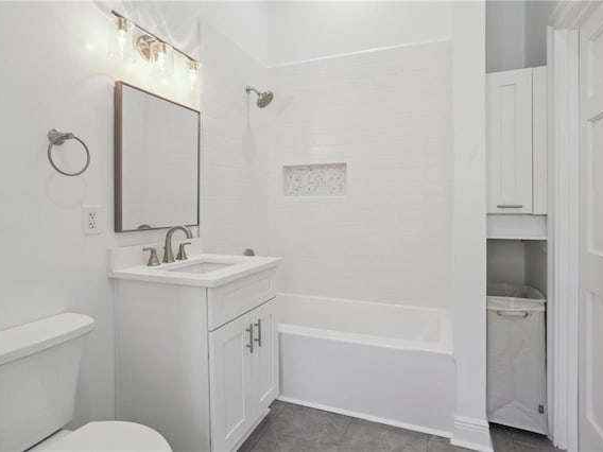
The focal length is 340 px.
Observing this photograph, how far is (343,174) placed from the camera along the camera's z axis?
2884mm

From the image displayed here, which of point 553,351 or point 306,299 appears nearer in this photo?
point 553,351

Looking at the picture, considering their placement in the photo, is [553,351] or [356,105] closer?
[553,351]

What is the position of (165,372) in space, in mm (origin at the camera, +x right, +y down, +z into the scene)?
(-599, 647, 1517)

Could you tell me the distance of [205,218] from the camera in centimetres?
226

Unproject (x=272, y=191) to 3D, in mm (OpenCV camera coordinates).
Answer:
(-260, -311, 3076)

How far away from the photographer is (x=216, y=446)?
1.47m

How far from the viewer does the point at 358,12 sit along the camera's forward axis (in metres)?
2.78

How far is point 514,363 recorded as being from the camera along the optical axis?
1865mm

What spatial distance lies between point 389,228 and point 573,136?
1308 millimetres

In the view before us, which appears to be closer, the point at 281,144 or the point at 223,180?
the point at 223,180

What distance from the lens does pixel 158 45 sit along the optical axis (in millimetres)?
1818

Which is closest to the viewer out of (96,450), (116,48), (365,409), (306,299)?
(96,450)

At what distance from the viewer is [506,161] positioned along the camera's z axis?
6.19 feet

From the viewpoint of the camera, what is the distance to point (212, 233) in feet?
7.62

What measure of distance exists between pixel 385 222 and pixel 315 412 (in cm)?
145

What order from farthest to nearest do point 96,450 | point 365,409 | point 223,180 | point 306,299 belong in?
1. point 306,299
2. point 223,180
3. point 365,409
4. point 96,450

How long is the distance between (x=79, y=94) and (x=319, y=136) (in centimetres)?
182

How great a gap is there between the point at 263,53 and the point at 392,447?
10.0 feet

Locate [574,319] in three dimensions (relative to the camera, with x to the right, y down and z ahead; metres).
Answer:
(1.38, 0.47, 1.69)

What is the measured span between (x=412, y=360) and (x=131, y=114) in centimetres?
195

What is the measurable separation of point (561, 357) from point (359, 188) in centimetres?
168

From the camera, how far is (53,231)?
1.39m
